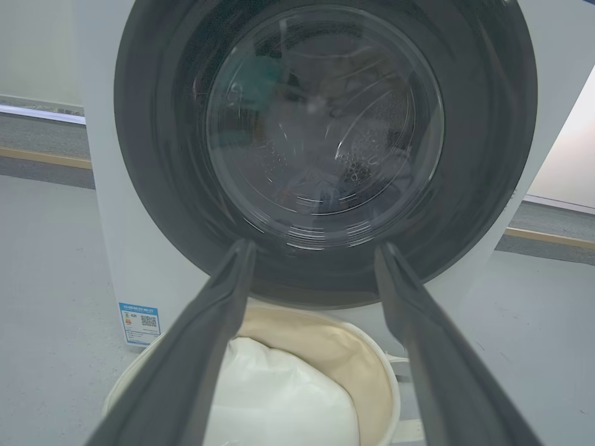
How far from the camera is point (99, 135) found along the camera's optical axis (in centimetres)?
40.2

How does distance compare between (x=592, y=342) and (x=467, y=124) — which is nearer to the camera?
(x=467, y=124)

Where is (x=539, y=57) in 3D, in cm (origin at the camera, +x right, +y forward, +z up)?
(28.3, 32.2, 19.5)

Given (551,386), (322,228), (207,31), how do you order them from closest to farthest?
(207,31), (322,228), (551,386)

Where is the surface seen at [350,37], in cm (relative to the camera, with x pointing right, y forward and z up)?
(6.2, 34.8, 21.9)

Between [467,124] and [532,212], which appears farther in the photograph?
[532,212]

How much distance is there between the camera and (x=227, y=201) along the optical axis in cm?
45.8

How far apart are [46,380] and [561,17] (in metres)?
0.98

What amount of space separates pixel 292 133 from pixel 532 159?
0.34 m

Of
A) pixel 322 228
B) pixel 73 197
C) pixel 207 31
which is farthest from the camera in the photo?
pixel 73 197

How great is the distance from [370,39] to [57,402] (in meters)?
0.78

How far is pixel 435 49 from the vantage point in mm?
327

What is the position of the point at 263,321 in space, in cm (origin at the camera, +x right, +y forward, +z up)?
(-5.9, 54.5, -17.3)

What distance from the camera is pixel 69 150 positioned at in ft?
4.04

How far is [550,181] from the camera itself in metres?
1.45

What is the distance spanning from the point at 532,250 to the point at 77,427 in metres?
1.61

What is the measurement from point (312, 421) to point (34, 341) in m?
0.61

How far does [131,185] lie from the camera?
0.44 m

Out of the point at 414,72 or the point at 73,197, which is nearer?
the point at 414,72

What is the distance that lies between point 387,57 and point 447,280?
367 mm

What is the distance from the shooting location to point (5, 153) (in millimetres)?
1218

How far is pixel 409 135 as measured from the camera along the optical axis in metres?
0.41

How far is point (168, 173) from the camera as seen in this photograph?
16.01 inches
